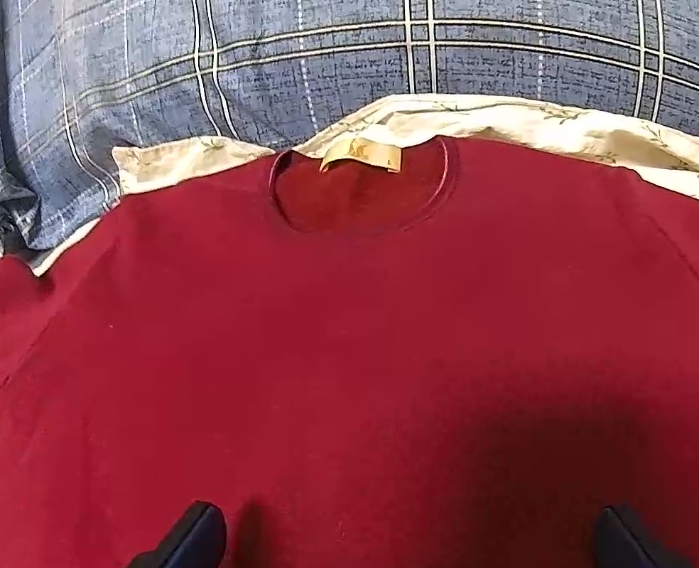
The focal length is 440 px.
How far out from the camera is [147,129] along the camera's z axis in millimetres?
315

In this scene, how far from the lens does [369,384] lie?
0.443ft

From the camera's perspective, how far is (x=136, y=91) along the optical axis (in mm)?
301

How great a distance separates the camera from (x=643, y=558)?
0.205ft

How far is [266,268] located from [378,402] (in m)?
0.09

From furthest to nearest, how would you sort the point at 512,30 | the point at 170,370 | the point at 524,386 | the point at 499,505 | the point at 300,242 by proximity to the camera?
the point at 512,30
the point at 300,242
the point at 170,370
the point at 524,386
the point at 499,505

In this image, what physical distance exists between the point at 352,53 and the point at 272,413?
0.24 metres

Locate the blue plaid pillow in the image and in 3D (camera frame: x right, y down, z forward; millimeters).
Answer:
(399, 5), at (25, -189, 249)

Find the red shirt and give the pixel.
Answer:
(399, 346)

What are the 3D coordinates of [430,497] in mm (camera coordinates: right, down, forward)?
(21, 57, 107)

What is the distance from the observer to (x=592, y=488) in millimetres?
95

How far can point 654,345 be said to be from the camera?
11.8 cm

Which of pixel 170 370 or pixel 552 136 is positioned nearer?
pixel 170 370

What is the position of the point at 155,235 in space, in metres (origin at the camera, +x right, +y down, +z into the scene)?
(-0.109, -0.031, 0.230)

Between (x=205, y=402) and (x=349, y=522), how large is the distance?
0.07 meters

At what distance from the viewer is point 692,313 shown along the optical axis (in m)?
0.12

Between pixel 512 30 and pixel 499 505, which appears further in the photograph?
pixel 512 30

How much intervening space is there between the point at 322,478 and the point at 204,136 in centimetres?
28.4

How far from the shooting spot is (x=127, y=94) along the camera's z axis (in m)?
0.30
